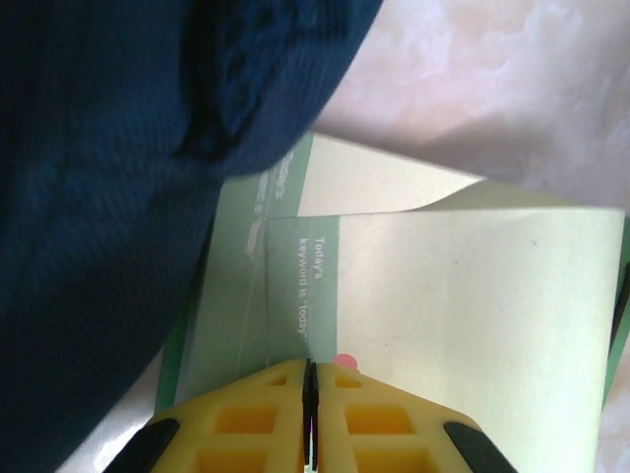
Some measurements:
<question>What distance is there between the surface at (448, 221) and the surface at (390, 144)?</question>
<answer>2.8 cm</answer>
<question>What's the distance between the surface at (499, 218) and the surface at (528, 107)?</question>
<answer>5.2 cm</answer>
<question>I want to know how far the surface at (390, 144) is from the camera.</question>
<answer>10.8 cm</answer>
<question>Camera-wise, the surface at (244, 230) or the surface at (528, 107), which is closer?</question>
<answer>The surface at (244, 230)</answer>
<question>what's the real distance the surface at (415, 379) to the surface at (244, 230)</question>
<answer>5.8 cm</answer>
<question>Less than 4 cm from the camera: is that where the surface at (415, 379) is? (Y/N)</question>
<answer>N</answer>
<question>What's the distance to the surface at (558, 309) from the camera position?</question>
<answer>10.2 cm</answer>
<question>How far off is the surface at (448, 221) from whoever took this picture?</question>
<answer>9.5 cm</answer>
